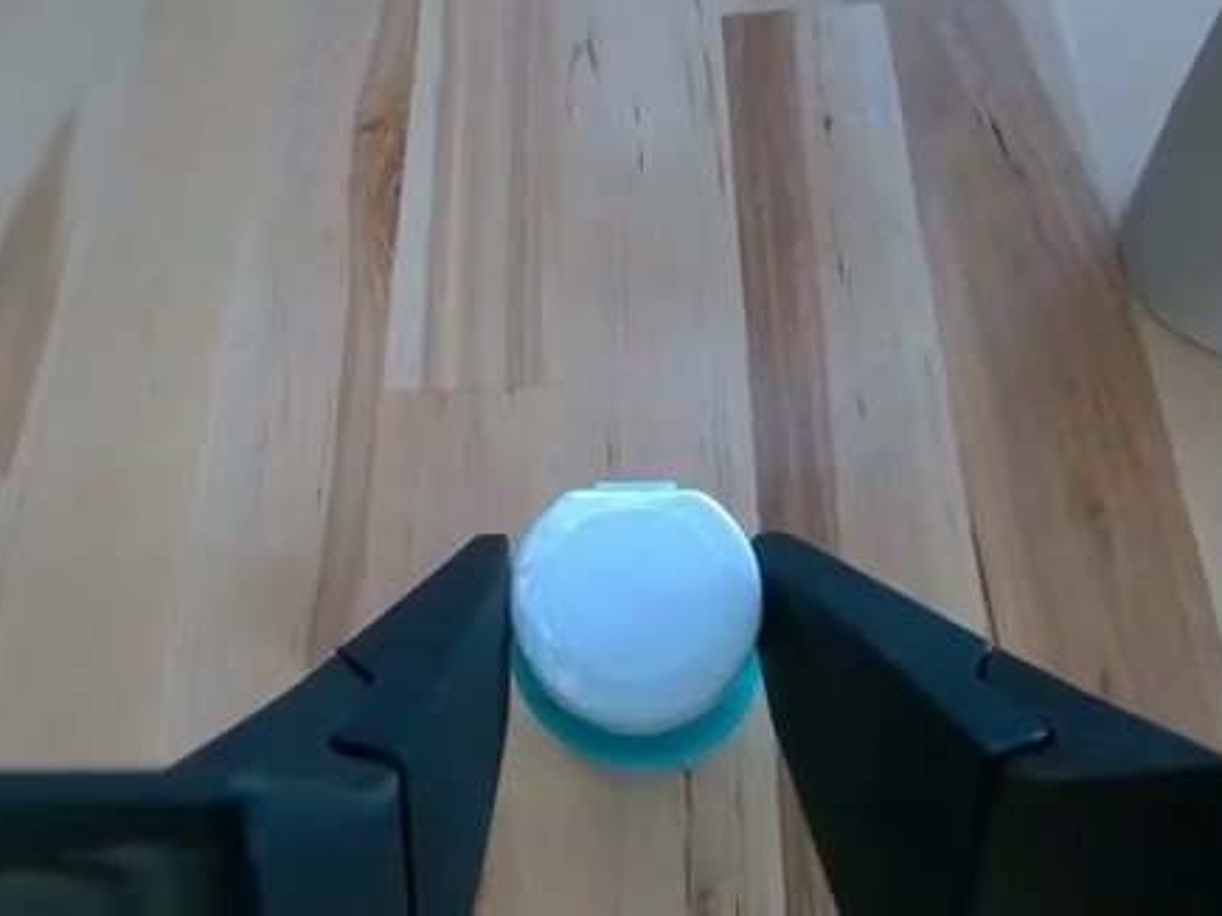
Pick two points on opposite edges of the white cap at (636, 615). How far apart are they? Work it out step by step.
True size ~ 2.6 cm
Edges: (636, 484), (636, 734)
Size in pixels = 734 - 484 = 250 px
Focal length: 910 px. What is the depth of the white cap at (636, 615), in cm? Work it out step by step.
Depth = focal length * true size / size in pixels = 910 * 2.6 / 250 = 9.5 cm
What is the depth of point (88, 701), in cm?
20.0
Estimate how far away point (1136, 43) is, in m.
0.24
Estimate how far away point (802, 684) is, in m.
0.09
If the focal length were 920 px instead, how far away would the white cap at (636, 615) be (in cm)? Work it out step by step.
Depth = focal length * true size / size in pixels = 920 * 2.6 / 250 = 9.6 cm
